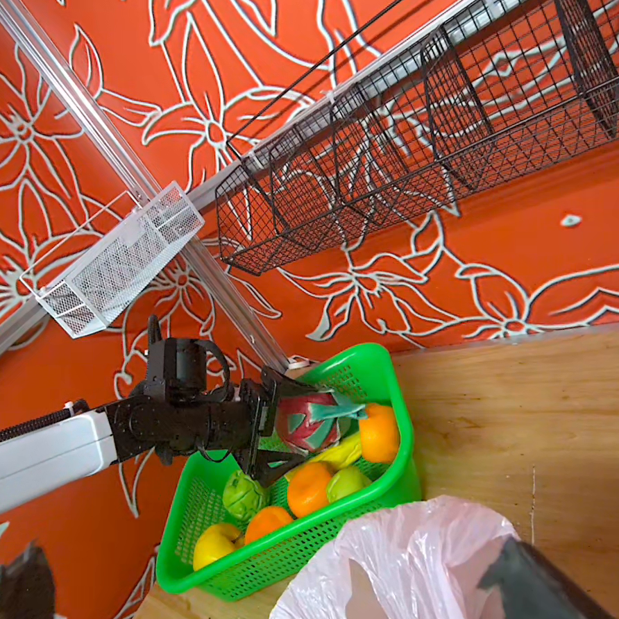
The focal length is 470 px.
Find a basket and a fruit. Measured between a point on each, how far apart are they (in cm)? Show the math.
Basket: at (355, 373), depth ≈ 70.7 cm
Fruit: at (221, 535), depth ≈ 61.6 cm
Offset in the image plane ≈ 26.9 cm
Depth offset = 70.7 − 61.6 = 9.1 cm
Straight-line distance = √(offset in the image plane² + depth offset²) = √(26.9² + 9.1²) = 28.4 cm
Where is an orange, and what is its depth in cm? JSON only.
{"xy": [378, 428], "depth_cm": 57.4}
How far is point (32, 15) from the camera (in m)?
0.79
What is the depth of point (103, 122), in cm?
84.1
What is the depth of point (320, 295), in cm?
85.6
